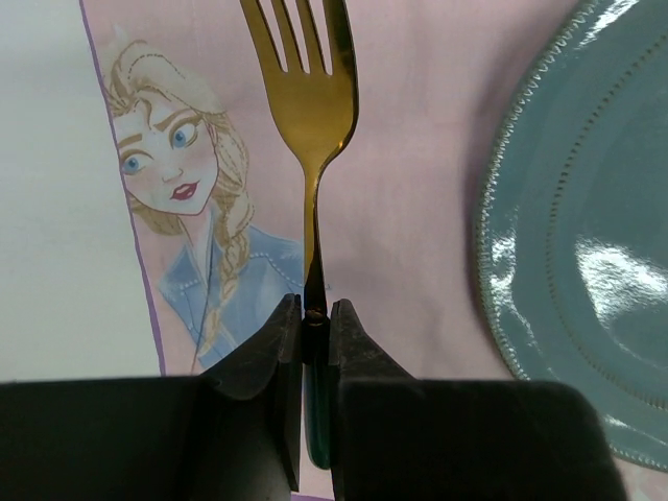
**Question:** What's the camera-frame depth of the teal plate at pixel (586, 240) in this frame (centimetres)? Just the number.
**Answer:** 15.1

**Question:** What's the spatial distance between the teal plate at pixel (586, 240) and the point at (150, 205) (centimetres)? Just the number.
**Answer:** 17.8

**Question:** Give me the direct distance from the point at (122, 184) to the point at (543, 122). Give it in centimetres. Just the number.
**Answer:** 16.9

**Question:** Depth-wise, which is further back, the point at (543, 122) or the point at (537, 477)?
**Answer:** point at (543, 122)

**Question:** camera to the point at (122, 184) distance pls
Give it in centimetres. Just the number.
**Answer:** 17.9

